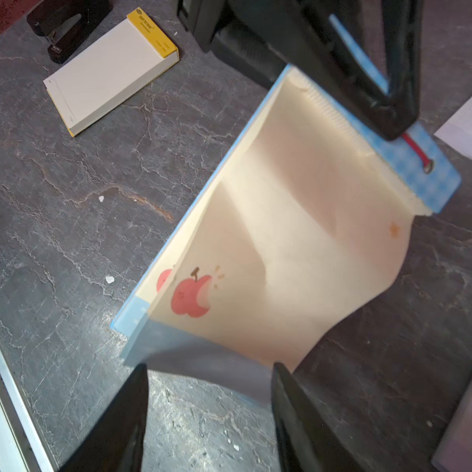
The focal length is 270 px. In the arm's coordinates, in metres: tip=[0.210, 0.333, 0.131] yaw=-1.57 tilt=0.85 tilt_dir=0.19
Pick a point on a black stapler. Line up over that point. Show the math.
Black stapler: at (61, 20)
Spot straight below the gripper: (239, 360)
Error right in the picture ≈ -0.199 m
Error up in the picture ≈ 0.354 m
Picture right, in the arm's axes = (cos(yaw), sin(yaw)) = (cos(-1.57), sin(-1.57)) = (0.001, -1.000)
Picture up, in the arm's axes = (-sin(yaw), cos(yaw)) = (1.000, 0.001)
Move = error right × picture right + error up × picture up = -0.199 × (0.001, -1.000) + 0.354 × (1.000, 0.001) = (0.354, 0.199) m
Target = tip + move = (0.210, 0.333) + (0.354, 0.199) = (0.564, 0.532) m
Length of the move = √(0.354² + 0.199²) = 0.406 m
Lined up before moving (within 0.02 m)? 0.406 ≥ 0.02, so no
